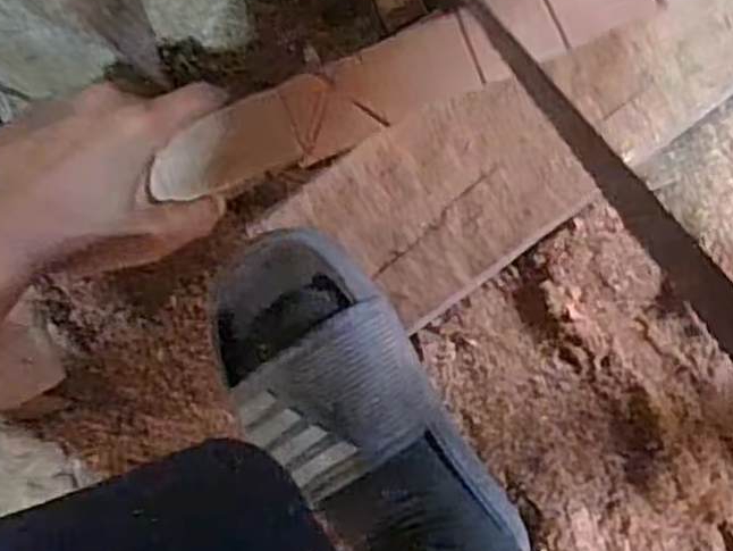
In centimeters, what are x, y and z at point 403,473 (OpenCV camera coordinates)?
(2.0, 10.6, 48.0)

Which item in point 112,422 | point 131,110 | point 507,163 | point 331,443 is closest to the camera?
point 131,110

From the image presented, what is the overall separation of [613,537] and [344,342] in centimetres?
22.1

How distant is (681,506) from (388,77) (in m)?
0.326

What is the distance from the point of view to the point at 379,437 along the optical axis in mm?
481

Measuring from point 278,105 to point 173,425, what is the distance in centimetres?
23.0

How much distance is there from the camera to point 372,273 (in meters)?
0.539

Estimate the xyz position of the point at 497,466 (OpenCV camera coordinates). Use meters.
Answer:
(0.083, 0.121, 0.562)

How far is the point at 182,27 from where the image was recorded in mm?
620

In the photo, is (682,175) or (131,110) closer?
(131,110)

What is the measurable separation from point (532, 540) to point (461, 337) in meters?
0.133

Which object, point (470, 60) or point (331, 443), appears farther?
point (470, 60)

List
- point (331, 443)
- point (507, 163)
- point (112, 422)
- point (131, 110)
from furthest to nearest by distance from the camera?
point (112, 422) → point (507, 163) → point (331, 443) → point (131, 110)

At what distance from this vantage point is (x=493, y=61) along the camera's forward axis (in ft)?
1.761

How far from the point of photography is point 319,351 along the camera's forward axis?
490mm

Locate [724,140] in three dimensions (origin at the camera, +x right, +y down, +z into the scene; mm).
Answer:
(237, -89, 570)

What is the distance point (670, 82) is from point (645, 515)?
0.273 metres

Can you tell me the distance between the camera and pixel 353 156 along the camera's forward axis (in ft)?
1.812

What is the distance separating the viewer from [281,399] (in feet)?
1.593

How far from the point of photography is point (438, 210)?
0.542 meters

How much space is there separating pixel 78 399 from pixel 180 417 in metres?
0.066

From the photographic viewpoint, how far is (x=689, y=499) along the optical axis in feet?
1.796

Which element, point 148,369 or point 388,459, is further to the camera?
point 148,369
